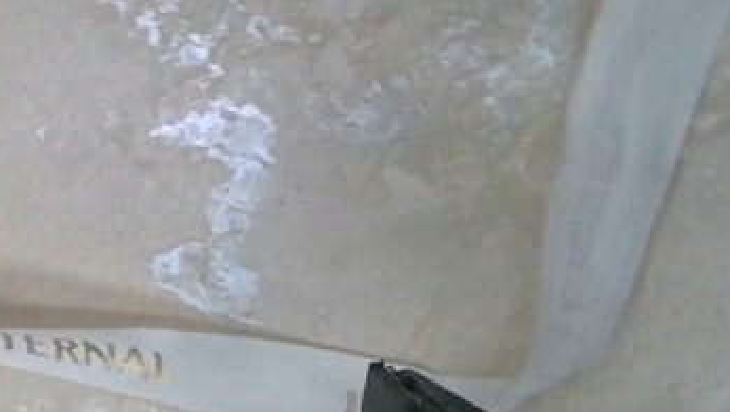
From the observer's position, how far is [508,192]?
0.22m

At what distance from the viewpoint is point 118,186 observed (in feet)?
0.79

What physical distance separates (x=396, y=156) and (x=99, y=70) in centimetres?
8.2

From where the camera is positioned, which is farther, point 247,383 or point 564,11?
point 247,383

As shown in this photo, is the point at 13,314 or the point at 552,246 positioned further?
the point at 13,314

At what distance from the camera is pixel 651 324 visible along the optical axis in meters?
0.22

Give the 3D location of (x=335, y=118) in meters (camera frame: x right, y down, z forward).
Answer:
(-0.008, -0.021, 0.224)

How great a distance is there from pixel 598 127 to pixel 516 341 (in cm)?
5.2

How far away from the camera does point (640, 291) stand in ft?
0.71

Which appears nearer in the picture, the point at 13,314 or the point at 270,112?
the point at 270,112

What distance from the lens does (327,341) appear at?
0.23m

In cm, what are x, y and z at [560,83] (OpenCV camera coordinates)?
(4.1, -2.7, 21.2)

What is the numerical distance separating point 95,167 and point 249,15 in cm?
6.0

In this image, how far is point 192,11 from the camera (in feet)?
0.74

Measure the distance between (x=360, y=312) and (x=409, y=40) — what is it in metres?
0.07

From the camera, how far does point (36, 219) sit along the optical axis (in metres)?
0.25

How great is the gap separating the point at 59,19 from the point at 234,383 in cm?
10.8

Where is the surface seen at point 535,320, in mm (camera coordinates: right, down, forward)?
(37, 26, 222)

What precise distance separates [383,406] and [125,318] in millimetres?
124

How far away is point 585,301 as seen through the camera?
0.719 ft

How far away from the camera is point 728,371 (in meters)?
0.21
